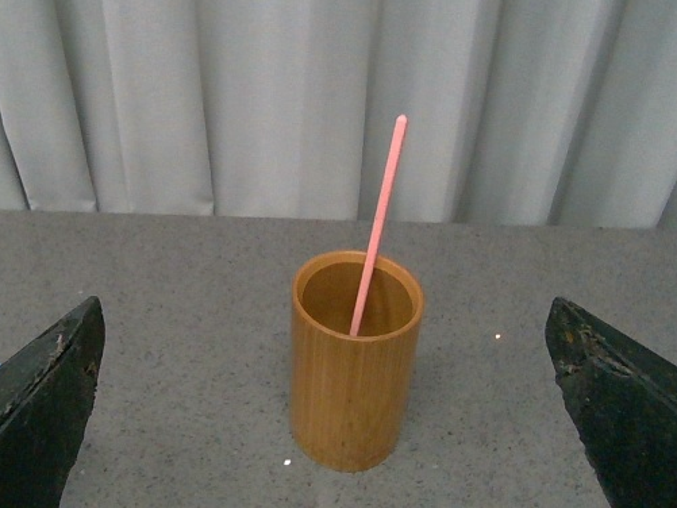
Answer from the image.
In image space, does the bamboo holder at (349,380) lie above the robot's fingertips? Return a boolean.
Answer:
False.
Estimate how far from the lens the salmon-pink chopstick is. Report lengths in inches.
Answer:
Approximately 13.8 inches.
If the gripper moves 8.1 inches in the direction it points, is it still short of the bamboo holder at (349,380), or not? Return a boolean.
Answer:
False
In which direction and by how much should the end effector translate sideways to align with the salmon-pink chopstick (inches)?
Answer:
Looks like 3.0 inches to the right.
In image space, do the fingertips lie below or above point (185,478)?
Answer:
In the photo, the fingertips are above point (185,478).
